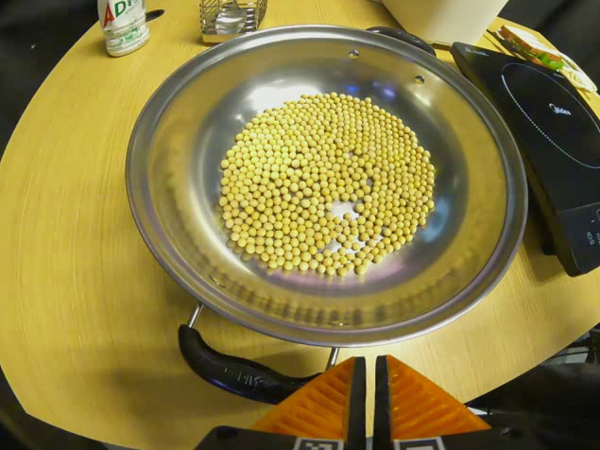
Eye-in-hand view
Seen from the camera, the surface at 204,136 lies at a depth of 23 cm.
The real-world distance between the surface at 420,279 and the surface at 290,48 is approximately 24 cm.
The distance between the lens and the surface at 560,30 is 57 cm.
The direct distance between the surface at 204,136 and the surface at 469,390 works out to 32 cm.
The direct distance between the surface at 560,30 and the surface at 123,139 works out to 135 cm.
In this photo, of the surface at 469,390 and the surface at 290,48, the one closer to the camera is the surface at 469,390.
